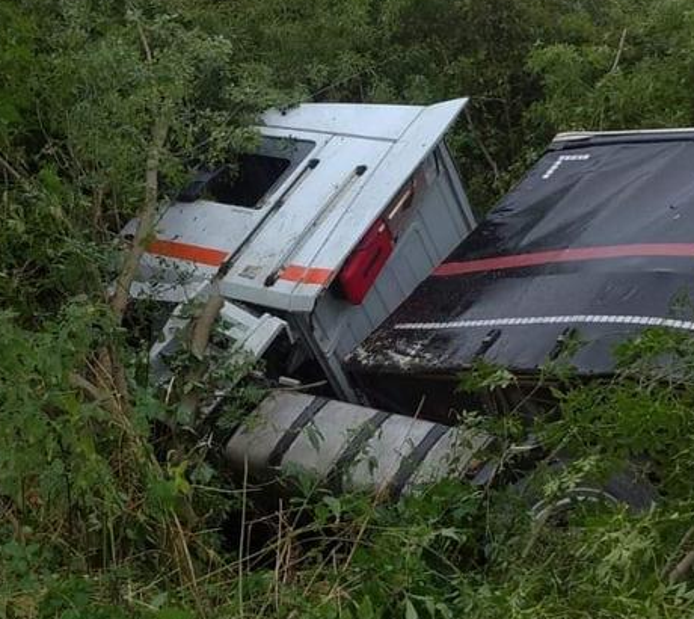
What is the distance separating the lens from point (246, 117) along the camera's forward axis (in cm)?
600

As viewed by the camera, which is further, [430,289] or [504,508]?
[430,289]

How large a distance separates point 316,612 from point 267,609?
8.7 inches

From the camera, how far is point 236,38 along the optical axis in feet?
23.9

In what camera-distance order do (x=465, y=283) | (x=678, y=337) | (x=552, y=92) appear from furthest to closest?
(x=552, y=92)
(x=465, y=283)
(x=678, y=337)

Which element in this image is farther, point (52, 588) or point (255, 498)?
point (255, 498)

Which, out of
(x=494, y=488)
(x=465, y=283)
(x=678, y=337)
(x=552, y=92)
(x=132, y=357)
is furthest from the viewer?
(x=552, y=92)

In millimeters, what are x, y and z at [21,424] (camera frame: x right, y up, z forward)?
(-891, -317, 2906)

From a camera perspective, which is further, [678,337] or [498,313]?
[498,313]

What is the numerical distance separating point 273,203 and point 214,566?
8.05ft

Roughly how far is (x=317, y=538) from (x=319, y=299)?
164cm

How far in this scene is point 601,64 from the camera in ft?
24.0

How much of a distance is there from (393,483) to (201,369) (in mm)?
984

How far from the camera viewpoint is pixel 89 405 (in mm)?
3141

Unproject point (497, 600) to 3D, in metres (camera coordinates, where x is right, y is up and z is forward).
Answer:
(0.37, -0.71, 2.57)

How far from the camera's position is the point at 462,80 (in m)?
8.10

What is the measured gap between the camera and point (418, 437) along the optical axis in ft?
13.0

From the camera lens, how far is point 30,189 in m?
4.70

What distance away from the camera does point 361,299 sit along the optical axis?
4.95 m

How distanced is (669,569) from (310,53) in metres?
5.61

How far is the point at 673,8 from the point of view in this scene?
6958 mm

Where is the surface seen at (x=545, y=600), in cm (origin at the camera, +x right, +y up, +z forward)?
(47, -69, 246)

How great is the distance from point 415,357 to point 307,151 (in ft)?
5.69
